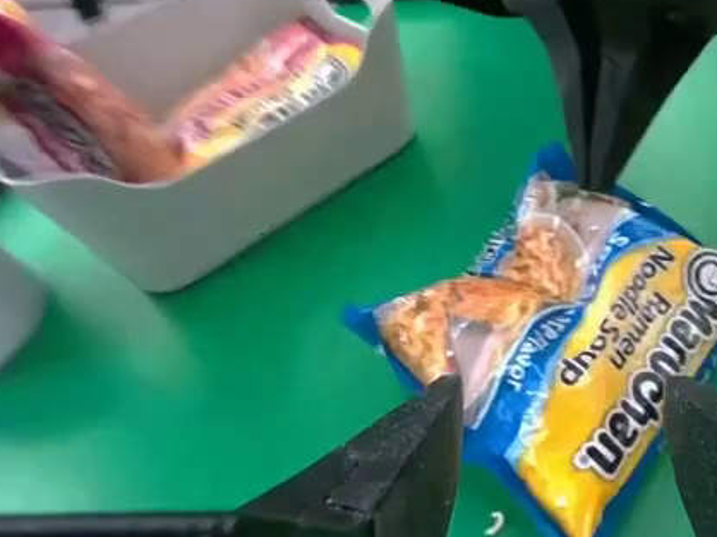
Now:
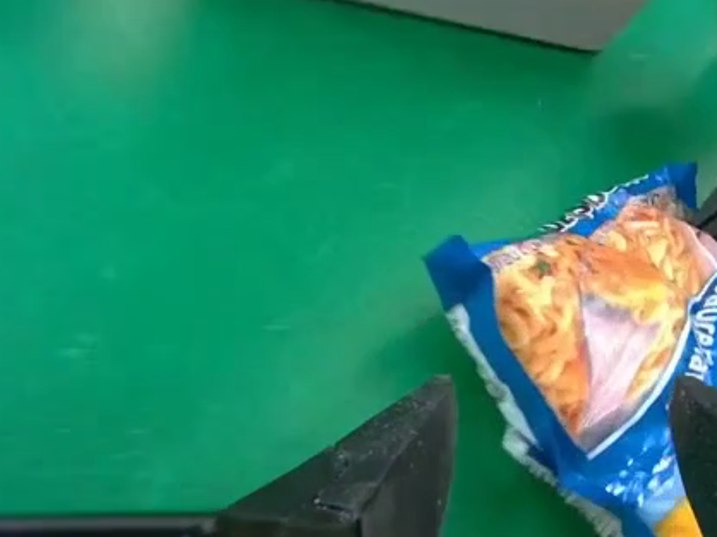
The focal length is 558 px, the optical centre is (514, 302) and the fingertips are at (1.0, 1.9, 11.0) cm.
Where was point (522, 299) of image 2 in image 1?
[405, 332]
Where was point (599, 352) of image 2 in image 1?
[463, 357]
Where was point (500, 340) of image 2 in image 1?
[399, 362]
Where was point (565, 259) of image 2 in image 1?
[441, 296]
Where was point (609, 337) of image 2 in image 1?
[471, 344]
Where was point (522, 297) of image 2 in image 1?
[405, 331]
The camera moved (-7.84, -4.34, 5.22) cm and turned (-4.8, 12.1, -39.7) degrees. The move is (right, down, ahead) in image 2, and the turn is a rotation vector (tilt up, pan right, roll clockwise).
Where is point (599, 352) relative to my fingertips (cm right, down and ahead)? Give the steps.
Same point in image 1: (463, 357)
Lens distortion: small
With the camera's turn undone = (463, 357) rotated by (4.8, -12.1, 39.7) degrees = (341, 227)
Disparity in x = 341 - 599 = -258 px
Pixels from centre = 341 - 514 = -173 px
Depth = (focal length * move right - pixels from centre * move ahead) / disparity = (558 * (-7.84) - (-173) * 5.22) / (-258) = (-4374.72 - (-903.06)) / (-258) = -3471.66 / (-258) = 13.5 cm
Right of the camera = (x - centre x) * depth / focal length = (599 - 514) * 13.5 / 558 = 2.1 cm
Down from the camera = (y - centre y) * depth / focal length = (352 - 302) * 13.5 / 558 = 1.2 cm
From the fingertips = (right, down, depth) - fingertips = (2.1, 1.2, 13.5) - (1.0, 1.9, 11.0) = (1.1, -0.7, 2.5) cm
If I closed now, would that point be between the fingertips? no
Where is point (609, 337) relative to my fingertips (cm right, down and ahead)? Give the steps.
Same point in image 1: (471, 344)
Lens distortion: small
With the camera's turn undone = (471, 344) rotated by (4.8, -12.1, 39.7) degrees = (356, 222)
Disparity in x = 356 - 609 = -253 px
Pixels from centre = 356 - 514 = -158 px
Depth = (focal length * move right - pixels from centre * move ahead) / disparity = (558 * (-7.84) - (-158) * 5.22) / (-253) = (-4374.72 - (-824.76)) / (-253) = -3549.96 / (-253) = 14.0 cm
Right of the camera = (x - centre x) * depth / focal length = (609 - 514) * 14.0 / 558 = 2.4 cm
Down from the camera = (y - centre y) * depth / focal length = (337 - 302) * 14.0 / 558 = 0.9 cm
From the fingertips = (right, down, depth) - fingertips = (2.4, 0.9, 14.0) - (1.0, 1.9, 11.0) = (1.4, -1.0, 3.0) cm
If I closed now, would that point be between the fingertips? no
